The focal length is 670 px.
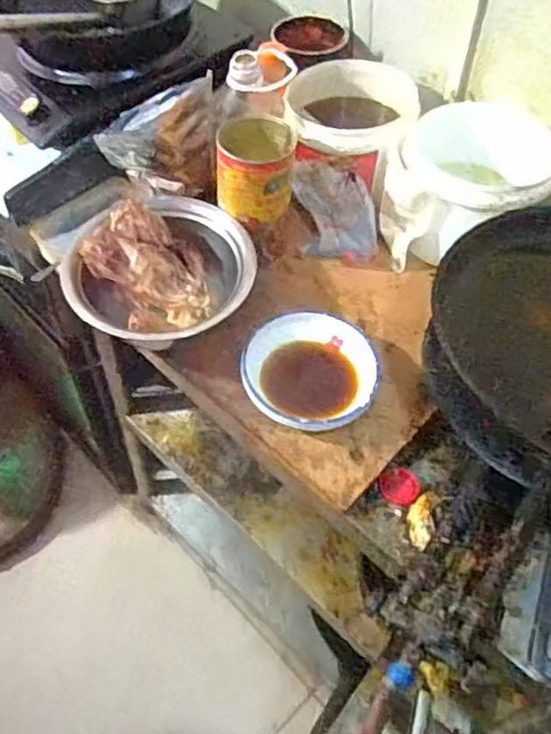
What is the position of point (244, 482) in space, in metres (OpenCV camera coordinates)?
(-0.058, 0.194, 1.167)

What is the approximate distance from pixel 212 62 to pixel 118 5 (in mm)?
182

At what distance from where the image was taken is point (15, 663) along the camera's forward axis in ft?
4.75

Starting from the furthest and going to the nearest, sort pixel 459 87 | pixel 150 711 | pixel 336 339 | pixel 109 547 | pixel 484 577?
pixel 109 547
pixel 150 711
pixel 459 87
pixel 336 339
pixel 484 577

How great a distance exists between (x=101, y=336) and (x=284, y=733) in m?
0.87

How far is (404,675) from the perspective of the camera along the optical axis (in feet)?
2.26

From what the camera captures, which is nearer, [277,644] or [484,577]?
[484,577]

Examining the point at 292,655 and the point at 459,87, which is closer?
the point at 459,87

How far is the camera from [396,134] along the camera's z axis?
0.91 meters

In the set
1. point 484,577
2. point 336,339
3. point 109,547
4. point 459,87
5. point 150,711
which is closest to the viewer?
point 484,577

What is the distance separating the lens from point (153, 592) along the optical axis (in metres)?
1.53

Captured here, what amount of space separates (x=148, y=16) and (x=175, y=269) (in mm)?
450

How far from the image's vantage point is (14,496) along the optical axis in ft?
5.08

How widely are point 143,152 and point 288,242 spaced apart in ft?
0.81

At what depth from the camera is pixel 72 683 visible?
1.44 meters

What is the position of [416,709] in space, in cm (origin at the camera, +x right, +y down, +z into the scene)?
(17.1, 42.7, 90.2)

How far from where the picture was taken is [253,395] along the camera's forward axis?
792 millimetres

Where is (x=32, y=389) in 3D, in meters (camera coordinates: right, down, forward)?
(-0.581, 0.051, 1.535)

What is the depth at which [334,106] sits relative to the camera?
3.241ft

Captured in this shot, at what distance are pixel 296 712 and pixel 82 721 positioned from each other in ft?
1.44

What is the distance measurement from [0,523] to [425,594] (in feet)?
3.85

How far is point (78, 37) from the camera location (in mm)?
972

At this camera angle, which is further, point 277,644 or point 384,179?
point 277,644
